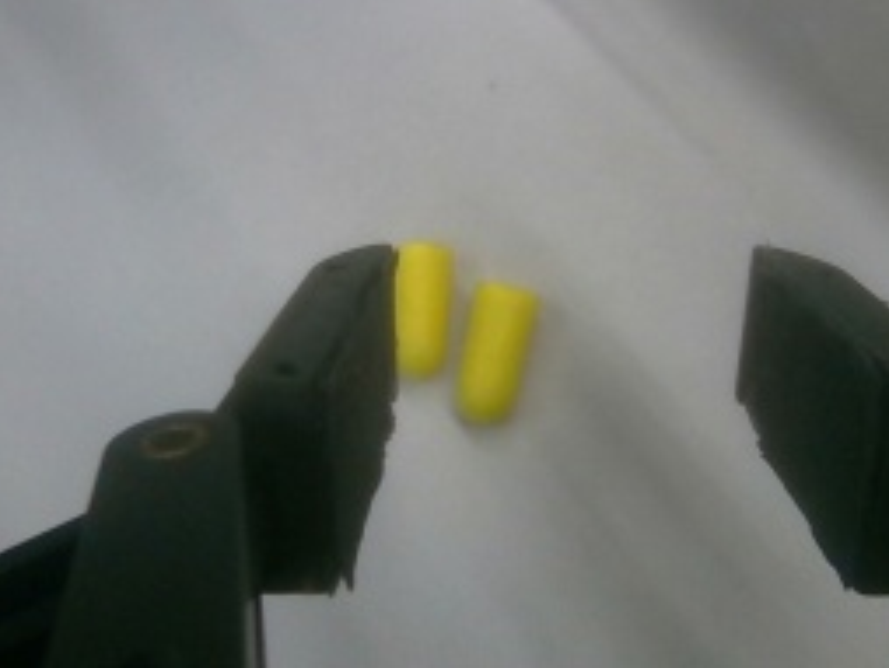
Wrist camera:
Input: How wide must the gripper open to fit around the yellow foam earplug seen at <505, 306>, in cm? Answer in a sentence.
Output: The yellow foam earplug seen at <505, 306> is roughly 1.1 cm across.
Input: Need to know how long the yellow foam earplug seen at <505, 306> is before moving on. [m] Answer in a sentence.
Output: Taking its longest dimension, the yellow foam earplug seen at <505, 306> measures about 0.026 m.
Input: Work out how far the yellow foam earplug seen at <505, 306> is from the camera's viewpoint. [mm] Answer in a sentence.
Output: From the lens, the yellow foam earplug seen at <505, 306> is about 144 mm away.
